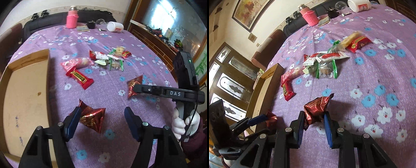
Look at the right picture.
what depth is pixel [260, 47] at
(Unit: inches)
48.8 in

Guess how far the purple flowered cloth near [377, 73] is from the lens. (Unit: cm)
11.6 cm

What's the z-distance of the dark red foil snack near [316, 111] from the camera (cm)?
10.7 cm

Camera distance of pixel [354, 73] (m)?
0.147 m

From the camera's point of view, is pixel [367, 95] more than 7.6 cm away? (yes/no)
Yes

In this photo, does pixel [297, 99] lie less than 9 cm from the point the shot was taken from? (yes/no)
No

